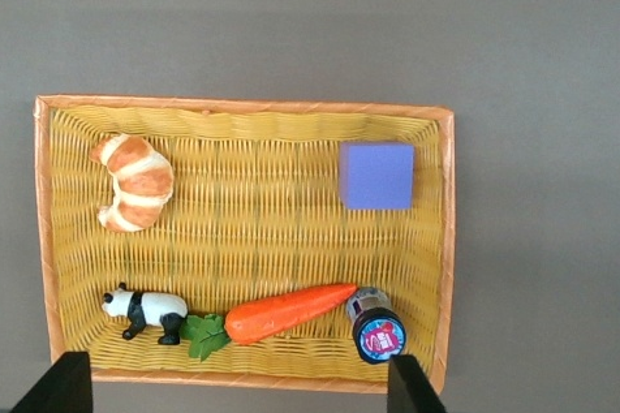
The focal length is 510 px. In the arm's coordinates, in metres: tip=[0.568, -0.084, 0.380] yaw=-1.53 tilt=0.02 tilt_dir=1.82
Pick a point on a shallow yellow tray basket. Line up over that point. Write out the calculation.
Shallow yellow tray basket: pixel (254, 226)
Spot straight below the gripper: (268, 218)
Gap right in the image ≈ -0.014 m
Gap up in the image ≈ -0.007 m
Image right, in the arm's axes = (cos(yaw), sin(yaw)) = (cos(-1.53), sin(-1.53)) = (0.041, -0.999)
Image up, in the arm's axes = (-sin(yaw), cos(yaw)) = (0.999, 0.041)
Move = gap right × image right + gap up × image up = -0.014 × (0.041, -0.999) + (-0.007) × (0.999, 0.041) = (-0.008, 0.014) m
Target = tip + move = (0.568, -0.084) + (-0.008, 0.014) = (0.560, -0.070) m
Distance to move = √((-0.008)² + 0.014²) = 0.016 m
Lined up to begin with (within 0.02 m)? 0.016 < 0.02, so yes
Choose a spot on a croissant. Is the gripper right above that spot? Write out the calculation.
Croissant: pixel (141, 171)
Spot straight below the gripper: (268, 218)
Gap right in the image ≈ -0.120 m
Gap up in the image ≈ 0.055 m
Image right, in the arm's axes = (cos(yaw), sin(yaw)) = (cos(-1.53), sin(-1.53)) = (0.041, -0.999)
Image up, in the arm's axes = (-sin(yaw), cos(yaw)) = (0.999, 0.041)
Move = gap right × image right + gap up × image up = -0.120 × (0.041, -0.999) + 0.055 × (0.999, 0.041) = (0.050, 0.122) m
Target = tip + move = (0.568, -0.084) + (0.050, 0.122) = (0.618, 0.038) m
Distance to move = √(0.050² + 0.122²) = 0.132 m
Lined up (within 0.02 m)? 0.132 ≥ 0.02, so no
